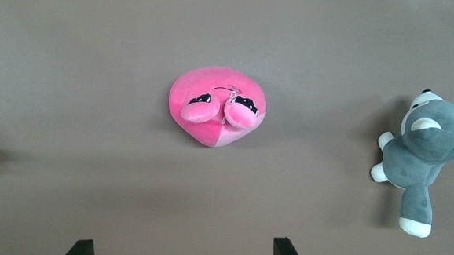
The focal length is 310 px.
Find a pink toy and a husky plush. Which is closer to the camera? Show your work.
Pink toy: at (217, 103), depth ≈ 47.2 cm
Husky plush: at (416, 154), depth ≈ 56.2 cm
Depths: 47.2 < 56.2
Closer: pink toy
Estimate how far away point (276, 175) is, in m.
0.67
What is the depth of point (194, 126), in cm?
51.9
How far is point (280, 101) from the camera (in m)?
0.66
